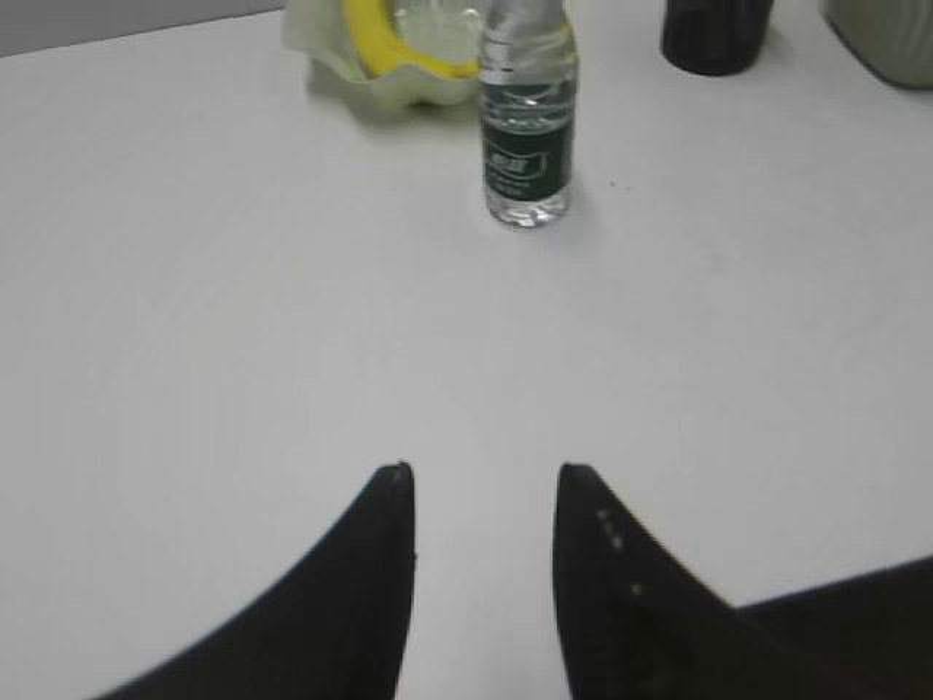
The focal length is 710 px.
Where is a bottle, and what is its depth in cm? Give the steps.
Position in the image: (526, 123)
Edges: (478, 114), (575, 114)
Apparent size = 575 - 478 = 97 px
Physical size: about 5.5 cm
Depth = focal length * physical size / apparent size = 710 * 5.5 / 97 = 40.3 cm
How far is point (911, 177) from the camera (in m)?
0.484
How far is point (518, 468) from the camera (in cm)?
37.0
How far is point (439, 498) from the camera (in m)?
0.362
